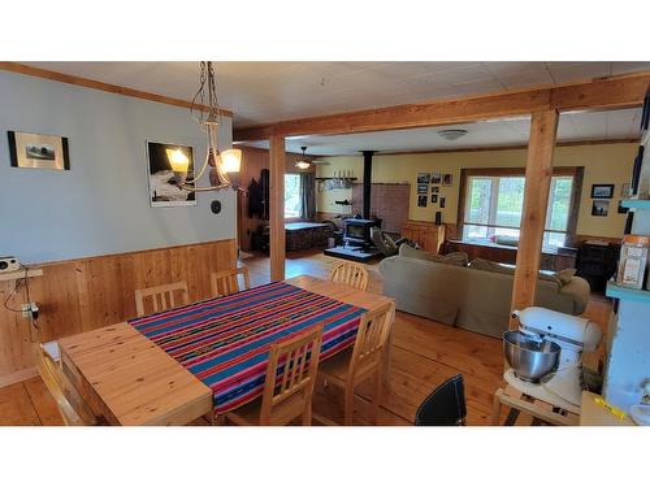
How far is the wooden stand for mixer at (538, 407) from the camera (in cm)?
146.5
